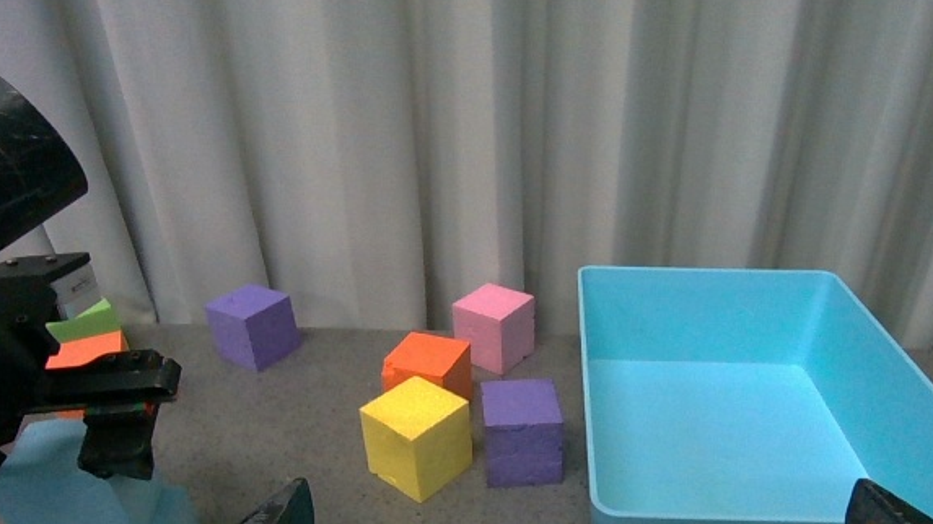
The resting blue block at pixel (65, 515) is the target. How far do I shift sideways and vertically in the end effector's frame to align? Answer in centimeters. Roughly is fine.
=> Left: 24 cm, down: 17 cm
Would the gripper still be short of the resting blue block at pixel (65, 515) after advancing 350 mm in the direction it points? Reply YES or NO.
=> NO
